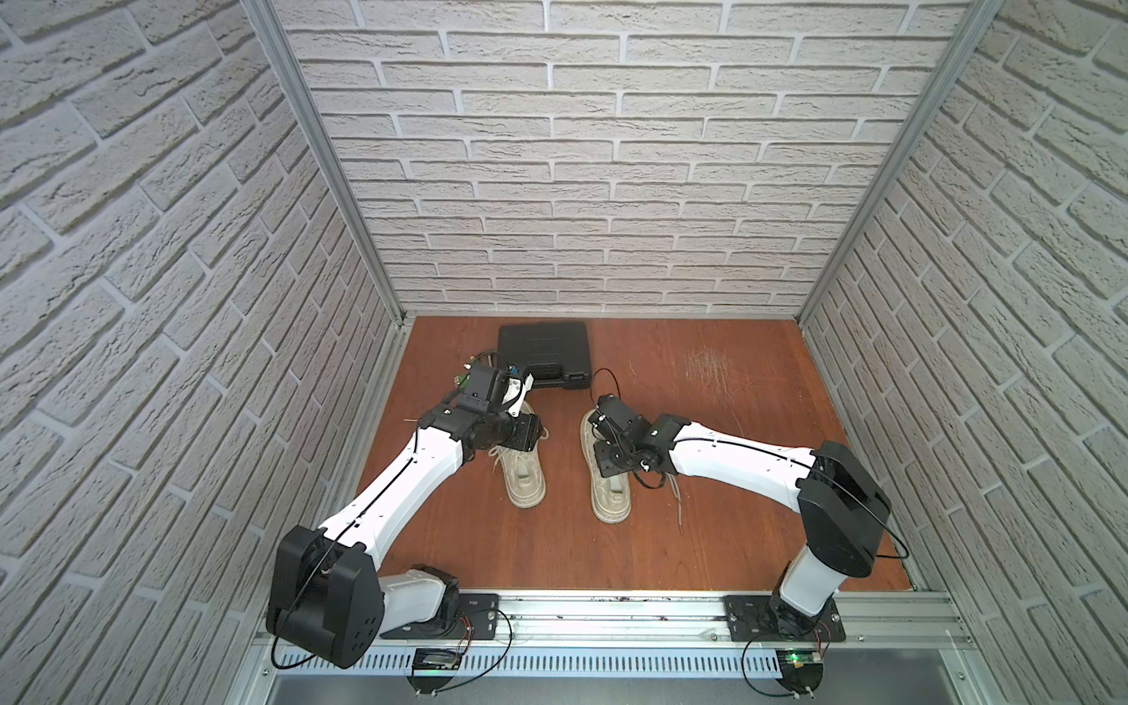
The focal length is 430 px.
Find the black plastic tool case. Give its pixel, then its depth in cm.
(551, 351), 110.1 cm
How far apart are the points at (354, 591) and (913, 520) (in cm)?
100.7
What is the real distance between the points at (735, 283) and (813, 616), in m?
0.82
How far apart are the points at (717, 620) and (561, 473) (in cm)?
39.8
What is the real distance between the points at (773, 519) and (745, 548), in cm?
9.1
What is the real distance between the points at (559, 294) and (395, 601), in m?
0.86
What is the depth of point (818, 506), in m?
0.44
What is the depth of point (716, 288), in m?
1.20
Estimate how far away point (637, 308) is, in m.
1.26
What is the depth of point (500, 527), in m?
0.86
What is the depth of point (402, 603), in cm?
54.6
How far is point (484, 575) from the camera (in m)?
0.81
